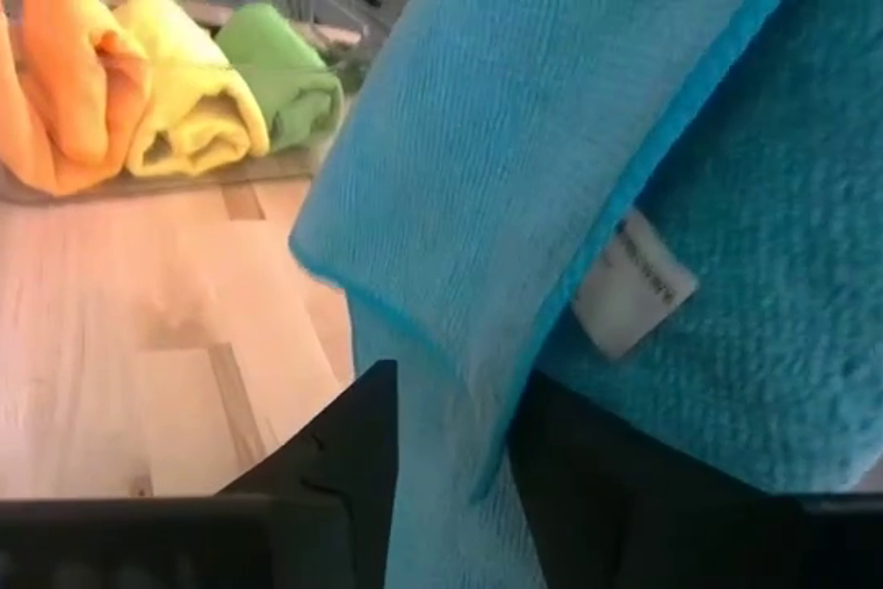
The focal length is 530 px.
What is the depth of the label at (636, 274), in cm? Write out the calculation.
True span ≈ 2.0 cm
Edges: (583, 328), (666, 246)
Apparent span = sqrt((666 - 583)^2 + (328 - 246)^2) = 117 px
Depth = focal length * true span / apparent span = 530 * 2.0 / 117 = 9.1 cm
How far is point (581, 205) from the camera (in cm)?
8.4
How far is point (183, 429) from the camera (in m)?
0.220
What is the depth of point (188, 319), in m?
0.263
